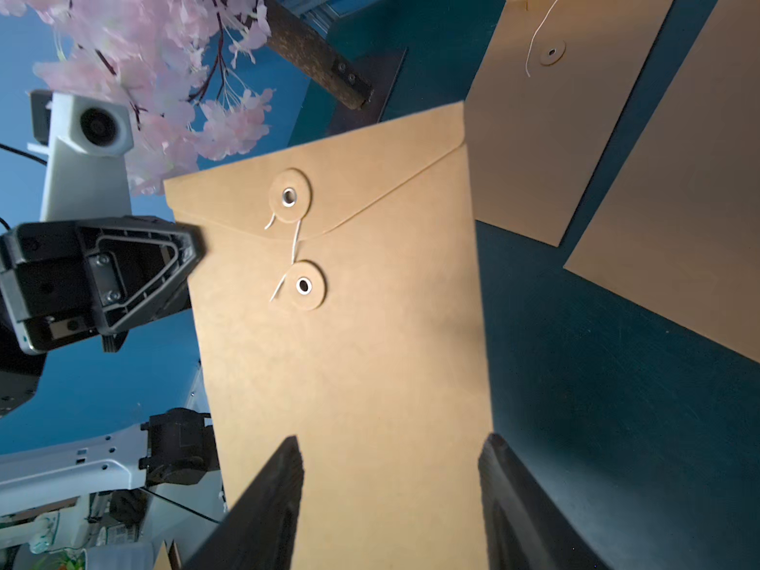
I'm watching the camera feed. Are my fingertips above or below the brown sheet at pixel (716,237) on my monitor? below
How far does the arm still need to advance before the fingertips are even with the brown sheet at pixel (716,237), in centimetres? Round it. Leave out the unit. 15
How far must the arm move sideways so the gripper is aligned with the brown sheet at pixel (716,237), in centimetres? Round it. right: 22
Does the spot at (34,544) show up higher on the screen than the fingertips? no
